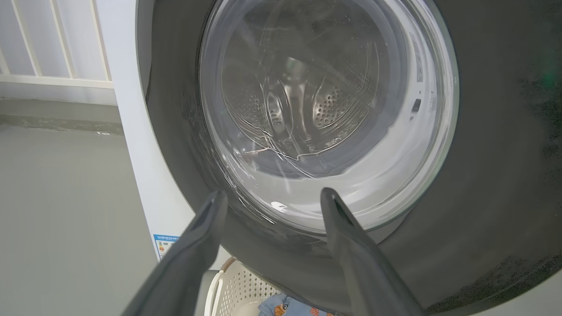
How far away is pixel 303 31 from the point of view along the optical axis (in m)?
0.351

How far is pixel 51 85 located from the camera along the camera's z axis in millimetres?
1163

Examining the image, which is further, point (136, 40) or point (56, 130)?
point (56, 130)

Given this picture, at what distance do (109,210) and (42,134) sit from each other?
73.2cm

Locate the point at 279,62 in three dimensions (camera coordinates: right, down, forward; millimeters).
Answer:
(-2, -154, 381)

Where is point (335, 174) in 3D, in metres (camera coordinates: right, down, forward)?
(0.103, 0.033, 0.450)

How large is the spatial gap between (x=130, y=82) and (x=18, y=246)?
1.972 feet

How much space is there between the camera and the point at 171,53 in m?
0.309

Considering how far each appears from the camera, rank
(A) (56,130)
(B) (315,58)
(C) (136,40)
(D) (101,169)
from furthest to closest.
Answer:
(A) (56,130) → (D) (101,169) → (B) (315,58) → (C) (136,40)

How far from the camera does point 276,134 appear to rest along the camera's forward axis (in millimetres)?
437

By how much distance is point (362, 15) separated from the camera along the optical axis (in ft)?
1.074

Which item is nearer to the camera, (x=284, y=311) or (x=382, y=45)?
(x=382, y=45)

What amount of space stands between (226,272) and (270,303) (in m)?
0.129

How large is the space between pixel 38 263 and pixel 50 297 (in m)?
0.114

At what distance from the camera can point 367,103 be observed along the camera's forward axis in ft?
1.323

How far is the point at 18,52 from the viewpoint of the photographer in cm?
99.9

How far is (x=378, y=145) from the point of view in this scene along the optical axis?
422 mm

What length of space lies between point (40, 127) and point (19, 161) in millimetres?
318

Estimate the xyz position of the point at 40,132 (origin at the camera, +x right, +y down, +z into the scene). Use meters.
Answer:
(-1.140, -0.120, 1.067)

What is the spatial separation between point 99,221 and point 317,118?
26.94 inches

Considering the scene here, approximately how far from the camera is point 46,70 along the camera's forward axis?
1059mm

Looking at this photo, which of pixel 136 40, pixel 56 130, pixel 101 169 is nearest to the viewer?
pixel 136 40

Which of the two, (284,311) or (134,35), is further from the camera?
(284,311)
